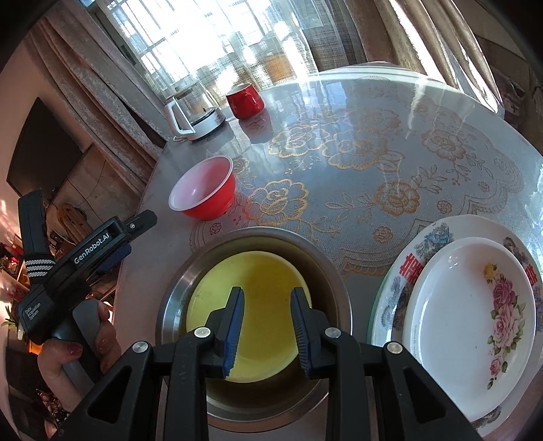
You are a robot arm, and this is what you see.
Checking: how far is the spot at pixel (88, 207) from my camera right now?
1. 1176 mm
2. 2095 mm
1.
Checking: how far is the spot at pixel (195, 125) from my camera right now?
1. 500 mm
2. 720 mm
1.
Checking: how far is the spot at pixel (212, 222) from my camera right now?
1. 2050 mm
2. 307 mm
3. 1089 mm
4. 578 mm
2.
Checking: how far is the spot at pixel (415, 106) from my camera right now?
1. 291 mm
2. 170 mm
1.
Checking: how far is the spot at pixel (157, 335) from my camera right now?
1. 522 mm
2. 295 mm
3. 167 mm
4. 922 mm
3.
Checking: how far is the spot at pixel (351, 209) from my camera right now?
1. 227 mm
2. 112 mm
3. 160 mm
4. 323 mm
1.
